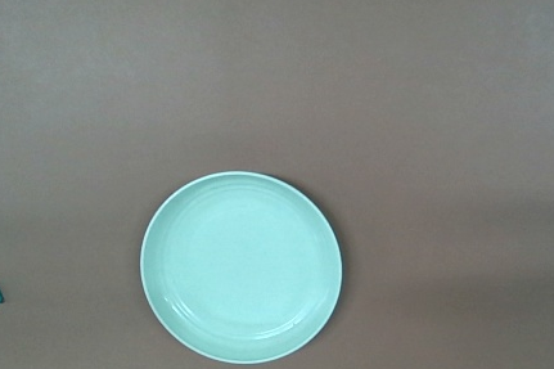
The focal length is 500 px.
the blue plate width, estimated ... 19.8 centimeters
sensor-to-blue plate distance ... 50.8 centimeters
